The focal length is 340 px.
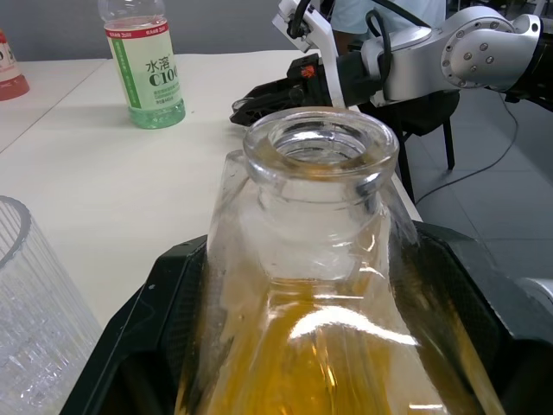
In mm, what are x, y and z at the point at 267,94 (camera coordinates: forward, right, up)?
(337, -9, 111)

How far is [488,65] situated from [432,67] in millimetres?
43

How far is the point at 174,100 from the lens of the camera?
382mm

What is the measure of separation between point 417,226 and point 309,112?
0.040 metres

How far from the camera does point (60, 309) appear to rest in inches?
4.98

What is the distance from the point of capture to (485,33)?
0.264 meters

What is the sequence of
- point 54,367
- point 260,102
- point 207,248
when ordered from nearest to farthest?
point 207,248 → point 54,367 → point 260,102

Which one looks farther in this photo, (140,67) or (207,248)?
(140,67)

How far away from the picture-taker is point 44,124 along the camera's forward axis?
397 mm

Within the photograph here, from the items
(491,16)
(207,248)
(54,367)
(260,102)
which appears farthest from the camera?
(260,102)

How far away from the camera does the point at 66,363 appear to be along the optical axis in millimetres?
132

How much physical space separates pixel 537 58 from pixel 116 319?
34.1 centimetres

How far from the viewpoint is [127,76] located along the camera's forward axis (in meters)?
0.353

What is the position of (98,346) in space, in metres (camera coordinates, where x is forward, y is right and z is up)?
(0.061, -0.032, -0.025)

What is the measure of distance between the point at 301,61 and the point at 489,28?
15.4cm

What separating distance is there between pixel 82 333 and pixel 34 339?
24 mm

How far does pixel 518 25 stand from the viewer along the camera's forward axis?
0.886 feet

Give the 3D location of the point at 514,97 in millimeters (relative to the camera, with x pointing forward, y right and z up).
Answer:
(298, 211, 97)

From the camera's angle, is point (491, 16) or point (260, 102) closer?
point (491, 16)

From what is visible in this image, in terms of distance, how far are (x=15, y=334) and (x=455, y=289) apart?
0.131m

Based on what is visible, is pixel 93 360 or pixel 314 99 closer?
pixel 93 360

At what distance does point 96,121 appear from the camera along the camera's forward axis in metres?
0.398

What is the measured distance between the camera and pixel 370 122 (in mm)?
90
